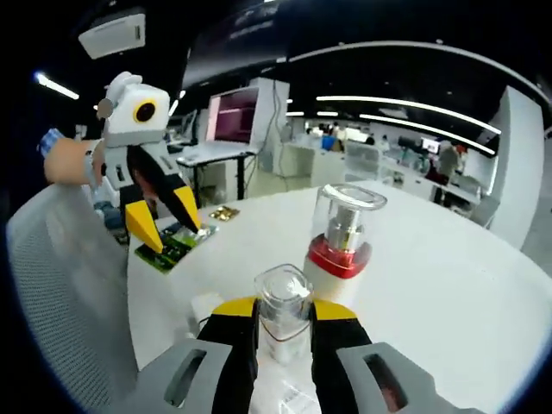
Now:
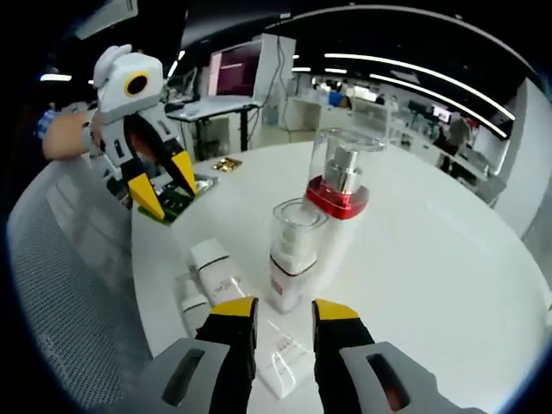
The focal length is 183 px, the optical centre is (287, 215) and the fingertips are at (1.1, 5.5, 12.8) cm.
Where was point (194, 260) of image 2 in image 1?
[194, 312]
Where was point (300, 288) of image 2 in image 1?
[294, 347]
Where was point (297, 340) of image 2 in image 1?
[304, 392]
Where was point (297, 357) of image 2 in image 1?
[304, 407]
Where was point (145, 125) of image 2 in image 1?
[148, 158]
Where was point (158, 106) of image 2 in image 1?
[160, 143]
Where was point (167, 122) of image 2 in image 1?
[169, 158]
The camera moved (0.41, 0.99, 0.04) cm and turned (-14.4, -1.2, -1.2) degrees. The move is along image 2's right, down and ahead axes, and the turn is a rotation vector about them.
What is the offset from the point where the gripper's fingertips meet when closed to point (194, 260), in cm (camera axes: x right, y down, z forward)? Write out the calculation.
Match in image 1: (194, 312)
Lens distortion: too large to triangulate
Estimated depth ≈ 18.1 cm
Right of the camera ≈ -10.3 cm
Down from the camera ≈ 5.0 cm
Offset = (right, down, depth) − fingertips = (-10.3, 5.0, 18.1) − (1.1, 5.5, 12.8) = (-11.4, -0.5, 5.3) cm
Is that point where the fingertips would close? no
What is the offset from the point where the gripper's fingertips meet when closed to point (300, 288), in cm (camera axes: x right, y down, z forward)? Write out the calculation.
Match in image 1: (294, 347)
Lens distortion: too large to triangulate
Estimated depth ≈ 14.5 cm
Right of the camera ≈ 1.1 cm
Down from the camera ≈ 6.1 cm
Offset = (right, down, depth) − fingertips = (1.1, 6.1, 14.5) − (1.1, 5.5, 12.8) = (0.0, 0.6, 1.7) cm
Is that point where the fingertips would close? no
